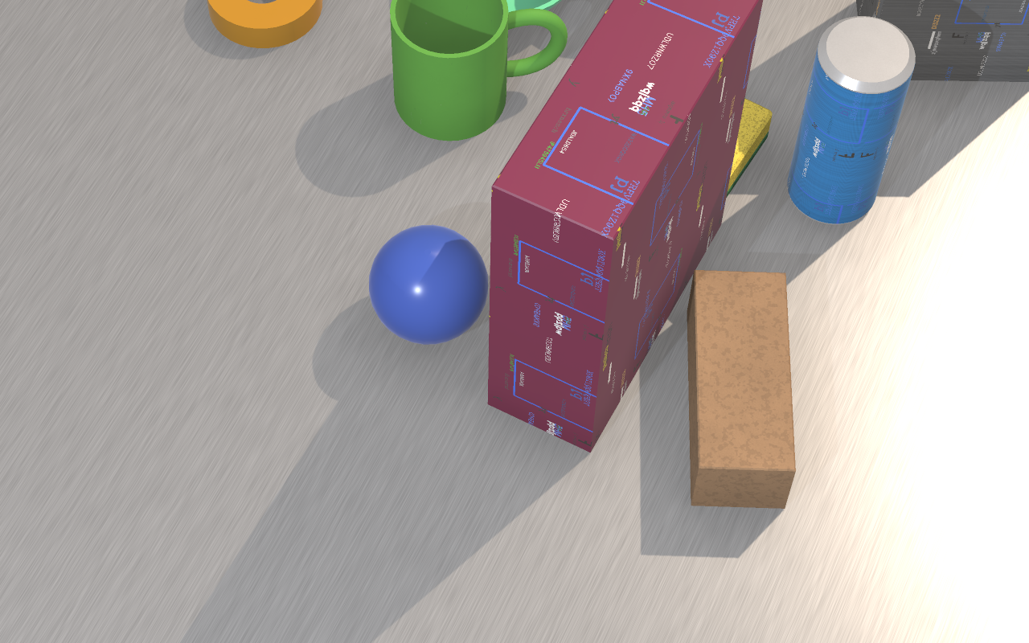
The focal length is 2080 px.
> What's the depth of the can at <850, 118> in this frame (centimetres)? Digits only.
113.4
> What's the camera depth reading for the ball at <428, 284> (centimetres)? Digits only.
112.6
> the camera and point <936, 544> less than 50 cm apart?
No.
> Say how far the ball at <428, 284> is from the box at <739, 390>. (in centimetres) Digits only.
17.7
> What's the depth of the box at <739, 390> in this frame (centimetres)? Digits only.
111.4
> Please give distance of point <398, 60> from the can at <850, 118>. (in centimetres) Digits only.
26.6
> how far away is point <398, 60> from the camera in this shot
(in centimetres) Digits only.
121.3
